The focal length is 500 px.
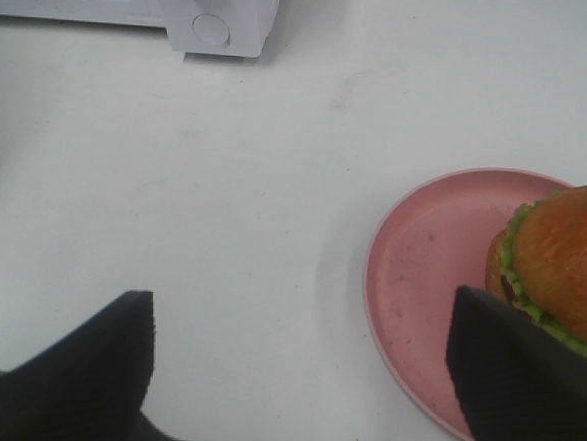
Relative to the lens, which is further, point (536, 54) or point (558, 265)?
point (536, 54)

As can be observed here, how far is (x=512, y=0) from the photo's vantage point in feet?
1.829

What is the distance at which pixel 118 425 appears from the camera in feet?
0.334

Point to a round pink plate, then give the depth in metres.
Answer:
[433, 265], 0.379 metres

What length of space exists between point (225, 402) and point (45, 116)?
0.329m

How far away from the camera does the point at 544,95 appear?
0.476 meters

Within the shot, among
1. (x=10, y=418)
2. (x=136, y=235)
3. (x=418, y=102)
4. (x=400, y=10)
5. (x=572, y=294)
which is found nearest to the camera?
(x=10, y=418)

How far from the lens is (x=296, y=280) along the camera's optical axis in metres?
0.384

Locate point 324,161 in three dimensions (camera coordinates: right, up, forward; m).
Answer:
(0.027, 0.052, 0.443)

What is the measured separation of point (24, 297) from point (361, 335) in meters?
0.250

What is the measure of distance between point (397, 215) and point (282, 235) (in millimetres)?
92

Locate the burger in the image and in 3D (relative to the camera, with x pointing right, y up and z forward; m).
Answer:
[570, 265], at (0.146, -0.023, 0.267)

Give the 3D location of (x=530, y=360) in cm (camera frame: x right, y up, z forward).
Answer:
(4.0, -2.3, 8.6)

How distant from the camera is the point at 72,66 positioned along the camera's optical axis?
526 millimetres

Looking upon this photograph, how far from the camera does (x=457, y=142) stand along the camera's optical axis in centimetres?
44.8

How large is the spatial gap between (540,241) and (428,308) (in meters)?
0.101

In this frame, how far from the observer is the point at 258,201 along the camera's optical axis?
16.69 inches

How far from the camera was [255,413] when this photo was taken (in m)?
0.333

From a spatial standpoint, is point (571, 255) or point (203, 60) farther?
point (203, 60)
